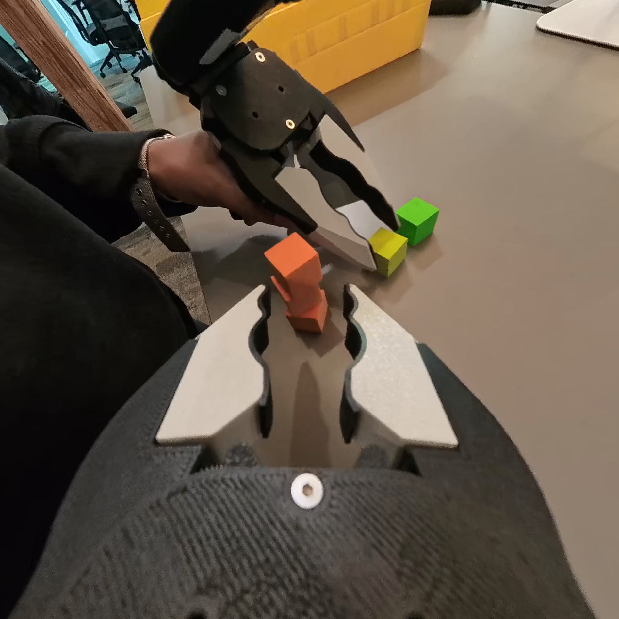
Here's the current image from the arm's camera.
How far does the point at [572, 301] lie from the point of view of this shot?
Approximately 187 mm.
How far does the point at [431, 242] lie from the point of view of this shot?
Approximately 234 mm.
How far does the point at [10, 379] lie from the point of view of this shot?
Approximately 125 mm.
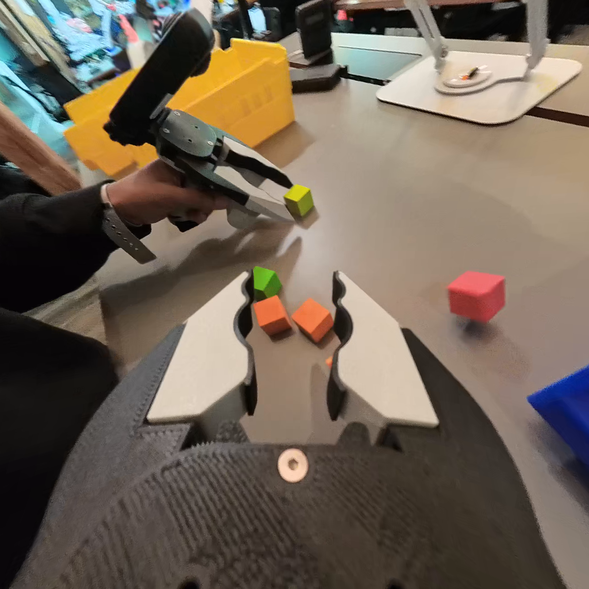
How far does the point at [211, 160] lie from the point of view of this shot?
Approximately 253 mm.
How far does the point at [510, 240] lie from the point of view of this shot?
Approximately 229 mm.
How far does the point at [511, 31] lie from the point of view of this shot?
Approximately 1381 mm.
